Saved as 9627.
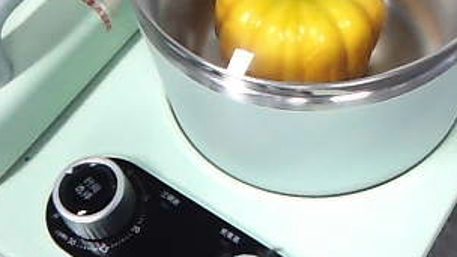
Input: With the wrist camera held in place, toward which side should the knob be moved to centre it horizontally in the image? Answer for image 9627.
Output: Right
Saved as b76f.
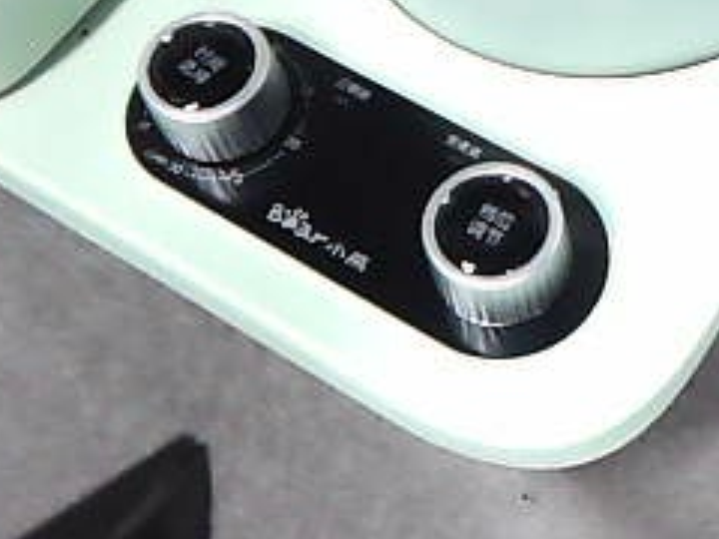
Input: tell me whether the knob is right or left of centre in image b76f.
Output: Right
